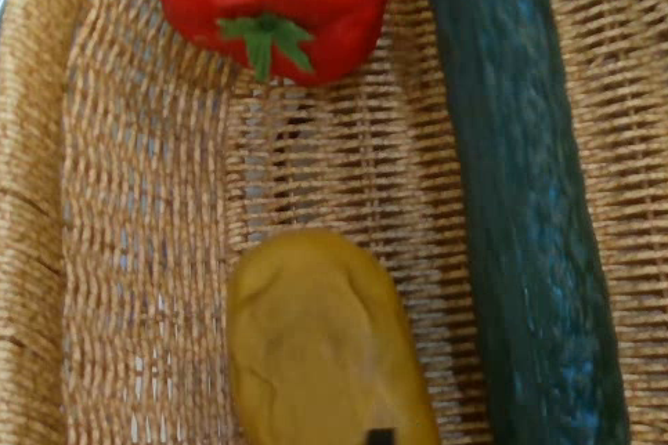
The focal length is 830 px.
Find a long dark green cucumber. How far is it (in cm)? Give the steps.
Pixel: (540, 290)
Edge pixels: (474, 295), (605, 277)
Apparent size = √((605 - 474)² + (295 - 277)²) = 132 px
Real size ≈ 3.5 cm
Distance from the camera = focal length × real size / apparent size = 830 × 3.5 / 132 = 22.0 cm
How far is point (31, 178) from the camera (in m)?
0.24
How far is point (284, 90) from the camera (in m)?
0.30
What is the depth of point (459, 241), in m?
0.28
